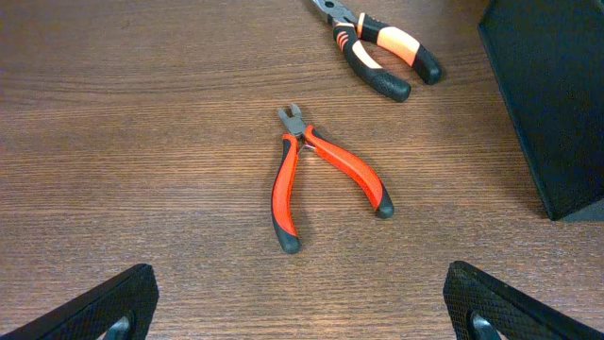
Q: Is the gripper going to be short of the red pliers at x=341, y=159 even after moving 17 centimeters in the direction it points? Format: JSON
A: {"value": false}
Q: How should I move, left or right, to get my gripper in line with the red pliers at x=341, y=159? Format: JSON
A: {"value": "right"}
